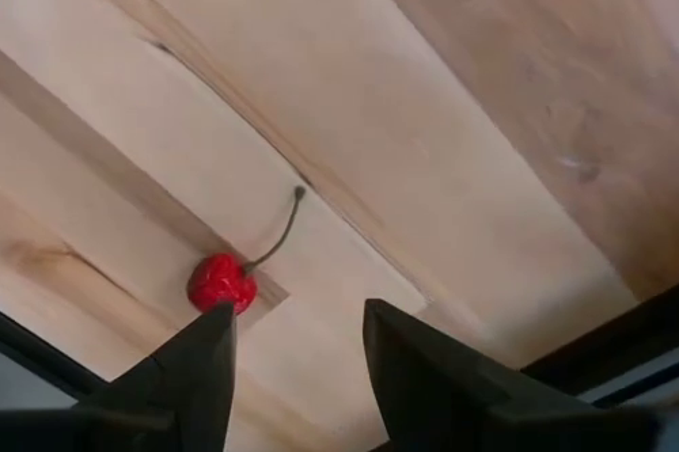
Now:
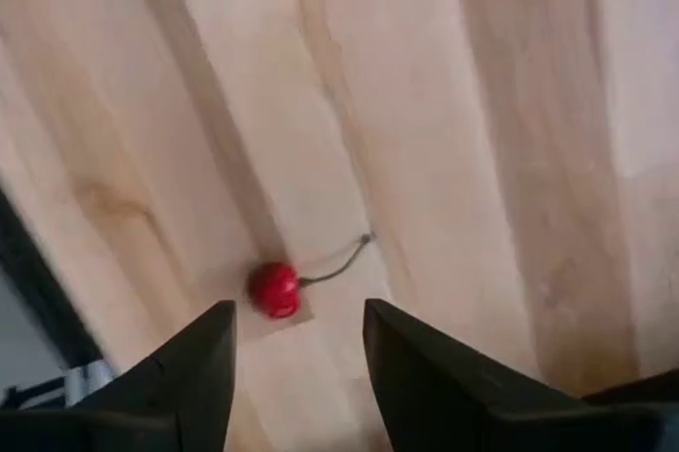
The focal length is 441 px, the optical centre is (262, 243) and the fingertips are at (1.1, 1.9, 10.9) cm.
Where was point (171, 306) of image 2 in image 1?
[142, 328]
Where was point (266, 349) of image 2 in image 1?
[257, 339]
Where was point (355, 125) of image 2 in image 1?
[215, 66]
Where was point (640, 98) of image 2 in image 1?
out of view
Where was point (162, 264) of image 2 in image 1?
[112, 292]
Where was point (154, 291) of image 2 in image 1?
[119, 319]
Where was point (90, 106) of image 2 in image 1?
out of view
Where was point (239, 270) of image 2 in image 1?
[187, 273]
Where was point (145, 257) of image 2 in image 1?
[93, 291]
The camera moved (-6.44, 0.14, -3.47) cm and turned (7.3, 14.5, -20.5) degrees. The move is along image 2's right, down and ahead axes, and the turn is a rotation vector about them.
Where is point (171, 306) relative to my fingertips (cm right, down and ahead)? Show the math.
Match in image 1: (142, 328)
Lens distortion: small
With the camera's turn undone = (142, 328) rotated by (-7.3, -14.5, 20.5) degrees = (-31, 324)
Parallax in x = -31 - 171 = -202 px
Pixels from centre = -31 - 262 = -293 px
Depth = (focal length × move right - pixels from centre × move ahead) / parallax = (441 × (-6.44) - (-293) × (-3.47)) / (-202) = (-2840.04 - 1016.71) / (-202) = -3856.75 / (-202) = 19.1 cm
Right of the camera = (x - centre x) × depth / focal length = (171 - 262) × 19.1 / 441 = -3.9 cm
Down from the camera = (y - centre y) × depth / focal length = (306 - 243) × 19.1 / 441 = 2.7 cm
From the fingertips = (right, down, depth) - fingertips = (-3.9, 2.7, 19.1) - (1.1, 1.9, 10.9) = (-5.0, 0.8, 8.2) cm
Is that point where the fingertips would close? no
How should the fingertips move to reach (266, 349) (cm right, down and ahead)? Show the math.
Match in image 1: (257, 339)
Lens distortion: small
With the camera's turn undone = (257, 339) rotated by (-7.3, -14.5, 20.5) degrees = (95, 375)
Parallax in x = 95 - 266 = -171 px
Pixels from centre = 95 - 262 = -167 px
Depth = (focal length × move right - pixels from centre × move ahead) / parallax = (441 × (-6.44) - (-167) × (-3.47)) / (-171) = (-2840.04 - 579.49) / (-171) = -3419.53 / (-171) = 20.0 cm
Right of the camera = (x - centre x) × depth / focal length = (266 - 262) × 20.0 / 441 = 0.2 cm
Down from the camera = (y - centre y) × depth / focal length = (349 - 243) × 20.0 / 441 = 4.8 cm
From the fingertips = (right, down, depth) - fingertips = (0.2, 4.8, 20.0) - (1.1, 1.9, 10.9) = (-0.9, 2.9, 9.1) cm
Is that point where the fingertips would close? no
